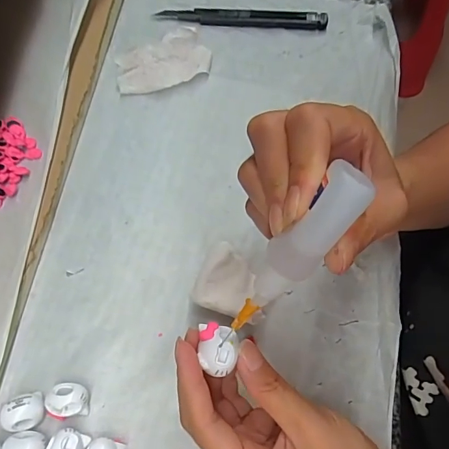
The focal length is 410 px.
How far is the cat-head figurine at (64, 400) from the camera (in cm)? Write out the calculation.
Opposite edges: (44, 400), (89, 400)
Physical span parallel to the image plane ~ 2.9 cm
Span in the image = 89 - 44 = 45 px
Depth = focal length * physical span / span in the image = 410 * 2.9 / 45 = 26.4 cm
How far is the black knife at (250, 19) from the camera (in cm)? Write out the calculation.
Opposite edges: (154, 14), (327, 22)
Physical span parallel to the image plane ~ 16.0 cm
Span in the image = sqrt((327 - 154)**2 + (22 - 14)**2) = 173 px
Depth = focal length * physical span / span in the image = 410 * 16.0 / 173 = 37.9 cm
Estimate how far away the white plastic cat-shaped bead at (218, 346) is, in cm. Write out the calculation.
Opposite edges: (217, 323), (217, 378)
Physical span parallel to the image plane ~ 2.8 cm
Span in the image = 378 - 323 = 55 px
Depth = focal length * physical span / span in the image = 410 * 2.8 / 55 = 20.9 cm
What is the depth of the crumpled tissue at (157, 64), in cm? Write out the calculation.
Opposite edges: (117, 88), (209, 50)
Physical span parallel to the image plane ~ 8.7 cm
Span in the image = sqrt((209 - 117)**2 + (88 - 50)**2) = 100 px
Depth = focal length * physical span / span in the image = 410 * 8.7 / 100 = 35.7 cm
